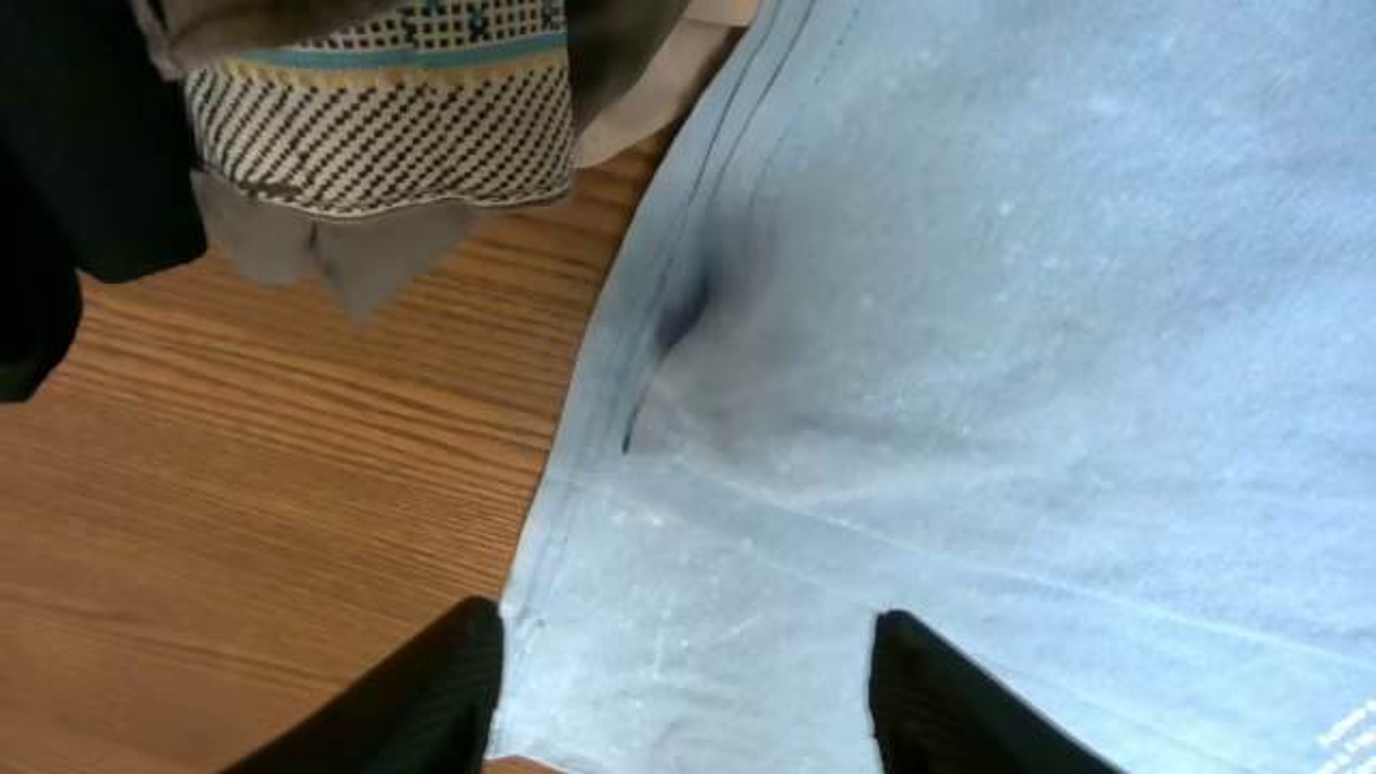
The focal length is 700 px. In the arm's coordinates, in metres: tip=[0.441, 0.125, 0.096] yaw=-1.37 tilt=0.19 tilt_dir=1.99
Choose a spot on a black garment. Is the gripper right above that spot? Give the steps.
Black garment: pixel (102, 218)
Spot straight below the gripper: (758, 337)
Offset right in the picture ~ -0.083 m
Offset up in the picture ~ 0.050 m
Picture right, in the arm's axes = (cos(yaw), sin(yaw)) = (cos(-1.37), sin(-1.37)) = (0.199, -0.980)
Picture up, in the arm's axes = (-sin(yaw), cos(yaw)) = (0.980, 0.199)
Move = offset right * picture right + offset up * picture up = -0.083 * (0.199, -0.980) + 0.050 * (0.980, 0.199) = (0.032, 0.091) m
Goal = tip + move = (0.441, 0.125) + (0.032, 0.091) = (0.473, 0.216) m
Length of the move = sqrt(0.032**2 + 0.091**2) = 0.096 m
Lined up (within 0.02 m)? 0.096 >= 0.02, so no
